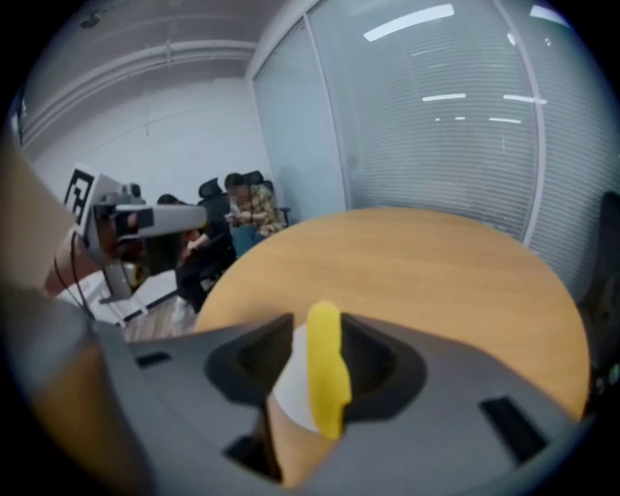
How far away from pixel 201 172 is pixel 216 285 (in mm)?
1730

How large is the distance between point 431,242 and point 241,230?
1206mm

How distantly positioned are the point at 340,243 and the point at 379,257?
137 mm

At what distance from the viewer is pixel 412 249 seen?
35.3 centimetres

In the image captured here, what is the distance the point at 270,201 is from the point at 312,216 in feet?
1.477

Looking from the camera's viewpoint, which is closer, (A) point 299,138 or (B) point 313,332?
(B) point 313,332

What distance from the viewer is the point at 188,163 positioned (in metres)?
1.242

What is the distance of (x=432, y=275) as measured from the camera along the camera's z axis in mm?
254

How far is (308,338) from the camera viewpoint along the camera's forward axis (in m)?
0.162

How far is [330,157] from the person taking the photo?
969 mm

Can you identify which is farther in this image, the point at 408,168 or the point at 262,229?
the point at 262,229

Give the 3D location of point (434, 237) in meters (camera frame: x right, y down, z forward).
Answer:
(0.376, -0.019, 0.378)

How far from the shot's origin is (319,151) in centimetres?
102.6

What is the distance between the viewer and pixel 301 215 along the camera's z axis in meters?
1.654

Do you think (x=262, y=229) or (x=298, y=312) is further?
(x=262, y=229)

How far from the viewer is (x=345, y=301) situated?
250mm

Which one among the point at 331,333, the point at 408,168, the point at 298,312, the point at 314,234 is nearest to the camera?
the point at 331,333

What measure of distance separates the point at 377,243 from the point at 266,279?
0.327 m

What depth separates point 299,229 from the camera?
0.649m

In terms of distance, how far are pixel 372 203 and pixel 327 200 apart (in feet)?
1.408

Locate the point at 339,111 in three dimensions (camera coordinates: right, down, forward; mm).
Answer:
(164, -841, 732)

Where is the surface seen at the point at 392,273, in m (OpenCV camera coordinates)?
(0.171, 0.064, 0.289)

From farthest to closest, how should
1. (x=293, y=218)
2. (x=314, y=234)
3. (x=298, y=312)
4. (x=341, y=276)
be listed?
1. (x=293, y=218)
2. (x=314, y=234)
3. (x=341, y=276)
4. (x=298, y=312)
